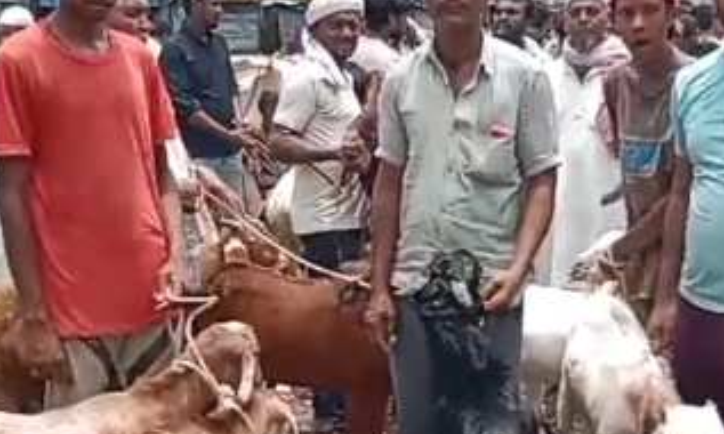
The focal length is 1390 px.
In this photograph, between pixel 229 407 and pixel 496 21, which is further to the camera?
pixel 496 21

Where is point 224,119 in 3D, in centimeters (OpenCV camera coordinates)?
(-74, -52, 750)

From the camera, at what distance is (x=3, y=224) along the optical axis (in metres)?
3.73

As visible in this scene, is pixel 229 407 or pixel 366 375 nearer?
pixel 229 407

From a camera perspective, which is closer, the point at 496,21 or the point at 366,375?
the point at 366,375

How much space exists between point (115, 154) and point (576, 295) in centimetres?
197

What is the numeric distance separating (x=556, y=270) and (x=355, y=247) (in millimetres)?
936

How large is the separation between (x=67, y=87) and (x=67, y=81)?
0.02 metres

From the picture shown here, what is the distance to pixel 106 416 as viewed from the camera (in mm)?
3596

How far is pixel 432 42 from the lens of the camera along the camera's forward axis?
3.98 meters

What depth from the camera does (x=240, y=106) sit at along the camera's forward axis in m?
9.87

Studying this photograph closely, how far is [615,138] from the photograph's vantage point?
5.17 metres

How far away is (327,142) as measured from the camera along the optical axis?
242 inches

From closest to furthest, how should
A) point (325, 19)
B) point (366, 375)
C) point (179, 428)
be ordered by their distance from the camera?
point (179, 428) < point (366, 375) < point (325, 19)

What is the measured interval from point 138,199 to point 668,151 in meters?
1.72

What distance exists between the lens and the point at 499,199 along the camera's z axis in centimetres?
396

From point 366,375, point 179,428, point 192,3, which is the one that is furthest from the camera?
point 192,3

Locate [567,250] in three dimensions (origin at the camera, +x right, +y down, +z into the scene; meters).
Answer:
(0.88, 0.14, 5.93)

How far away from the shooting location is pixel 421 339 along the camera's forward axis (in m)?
4.03

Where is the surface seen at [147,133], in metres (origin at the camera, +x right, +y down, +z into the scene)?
(-0.60, -0.23, 3.91)

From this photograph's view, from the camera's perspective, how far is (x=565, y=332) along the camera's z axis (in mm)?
4857

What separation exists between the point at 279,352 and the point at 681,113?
1995 mm

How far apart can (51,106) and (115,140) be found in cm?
20
